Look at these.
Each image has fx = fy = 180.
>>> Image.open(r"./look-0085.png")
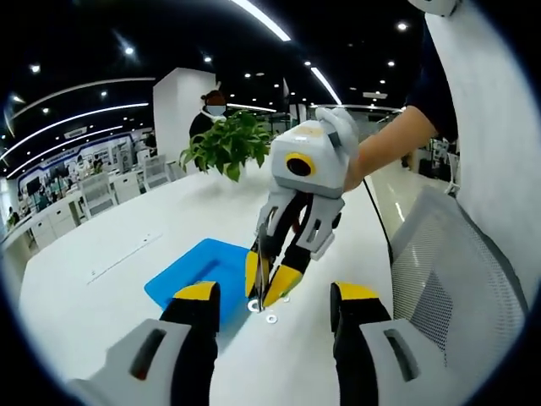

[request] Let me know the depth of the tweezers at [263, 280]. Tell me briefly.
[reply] About 15.4 cm from the camera.
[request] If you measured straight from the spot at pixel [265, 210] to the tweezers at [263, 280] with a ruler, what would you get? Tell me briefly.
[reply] ~7.7 cm
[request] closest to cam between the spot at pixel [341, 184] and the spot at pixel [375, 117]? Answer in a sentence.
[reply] Pretty sure it's the spot at pixel [341, 184].
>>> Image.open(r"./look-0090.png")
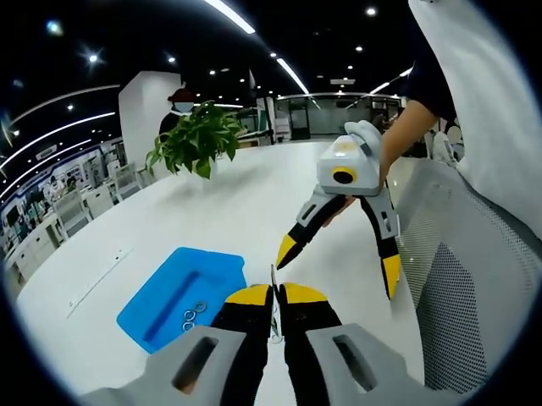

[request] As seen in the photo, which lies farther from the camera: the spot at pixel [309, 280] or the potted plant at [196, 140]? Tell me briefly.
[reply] The potted plant at [196, 140], I'd say.
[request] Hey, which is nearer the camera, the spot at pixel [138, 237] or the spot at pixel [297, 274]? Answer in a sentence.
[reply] The spot at pixel [297, 274] is nearer.
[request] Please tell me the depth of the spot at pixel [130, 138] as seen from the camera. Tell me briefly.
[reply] About 239.1 cm.
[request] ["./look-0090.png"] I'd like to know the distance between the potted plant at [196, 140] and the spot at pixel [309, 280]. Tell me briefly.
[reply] About 50.2 cm.
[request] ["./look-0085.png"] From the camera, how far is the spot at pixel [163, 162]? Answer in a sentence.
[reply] The spot at pixel [163, 162] sits about 247.5 cm away.
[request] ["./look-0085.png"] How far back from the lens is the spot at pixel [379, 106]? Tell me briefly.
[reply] About 443.5 cm from the camera.
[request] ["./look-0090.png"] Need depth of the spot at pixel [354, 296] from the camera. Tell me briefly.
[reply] Roughly 19.4 cm from the viewpoint.
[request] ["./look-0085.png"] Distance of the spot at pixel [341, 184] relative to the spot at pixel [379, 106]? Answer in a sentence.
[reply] That's roughly 625.7 cm.
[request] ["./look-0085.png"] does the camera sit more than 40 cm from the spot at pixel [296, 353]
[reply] No.
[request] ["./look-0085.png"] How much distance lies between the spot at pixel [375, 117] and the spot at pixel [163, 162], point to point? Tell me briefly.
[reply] Around 590.7 cm, point to point.
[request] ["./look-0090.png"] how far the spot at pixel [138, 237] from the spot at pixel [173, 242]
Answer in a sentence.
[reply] They're about 14.9 cm apart.
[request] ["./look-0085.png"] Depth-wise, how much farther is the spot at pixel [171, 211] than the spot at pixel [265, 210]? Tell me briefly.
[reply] Looks like 39.7 cm.
